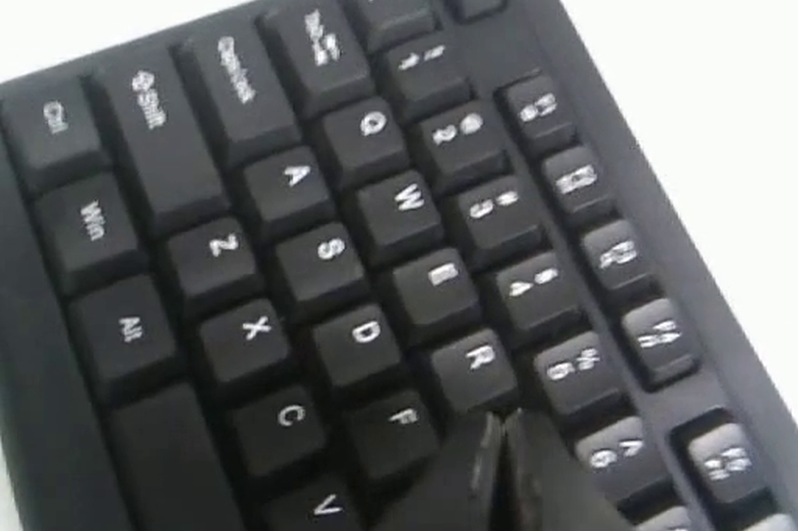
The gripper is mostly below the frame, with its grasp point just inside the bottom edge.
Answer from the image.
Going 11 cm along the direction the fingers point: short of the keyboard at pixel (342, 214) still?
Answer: No.
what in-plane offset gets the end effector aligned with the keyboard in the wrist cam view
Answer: 3.2 cm to the left and 3.3 cm up in the gripper's own frame.
